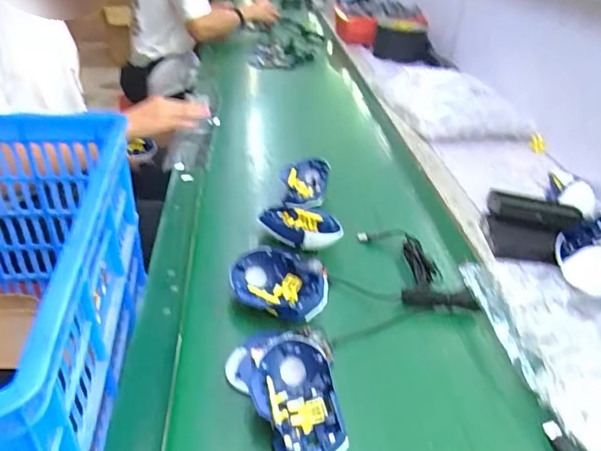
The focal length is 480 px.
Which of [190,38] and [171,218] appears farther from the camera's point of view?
[190,38]

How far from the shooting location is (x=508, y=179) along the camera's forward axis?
899 millimetres

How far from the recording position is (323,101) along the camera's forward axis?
1.516 m

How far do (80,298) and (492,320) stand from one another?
432 millimetres

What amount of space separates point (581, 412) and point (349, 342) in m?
0.227

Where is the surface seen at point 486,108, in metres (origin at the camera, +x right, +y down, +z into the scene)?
(0.381, -0.240, 0.979)

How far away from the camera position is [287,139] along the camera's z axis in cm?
168.0

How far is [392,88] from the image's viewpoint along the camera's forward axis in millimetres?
1175

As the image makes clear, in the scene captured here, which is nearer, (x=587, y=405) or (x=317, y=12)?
(x=587, y=405)

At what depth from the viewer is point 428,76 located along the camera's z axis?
113.2 centimetres

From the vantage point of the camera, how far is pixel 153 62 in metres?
1.550

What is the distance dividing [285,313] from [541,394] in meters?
0.270

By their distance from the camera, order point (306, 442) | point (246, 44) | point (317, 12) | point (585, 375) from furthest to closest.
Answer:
point (317, 12) → point (246, 44) → point (585, 375) → point (306, 442)

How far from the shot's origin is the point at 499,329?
0.529 m

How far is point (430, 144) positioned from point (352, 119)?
673mm

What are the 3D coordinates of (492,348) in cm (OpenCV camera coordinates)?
(21.3, 13.7, 53.3)

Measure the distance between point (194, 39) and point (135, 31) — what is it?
0.619ft

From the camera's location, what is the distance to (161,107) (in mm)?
883

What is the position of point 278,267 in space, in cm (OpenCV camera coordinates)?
(-2.7, 5.1, 58.2)

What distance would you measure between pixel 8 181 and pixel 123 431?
43.0 centimetres

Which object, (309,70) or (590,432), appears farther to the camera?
(309,70)

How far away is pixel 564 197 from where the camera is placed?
79.7 cm

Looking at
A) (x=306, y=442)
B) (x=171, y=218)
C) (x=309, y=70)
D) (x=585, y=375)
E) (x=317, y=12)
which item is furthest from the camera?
(x=317, y=12)
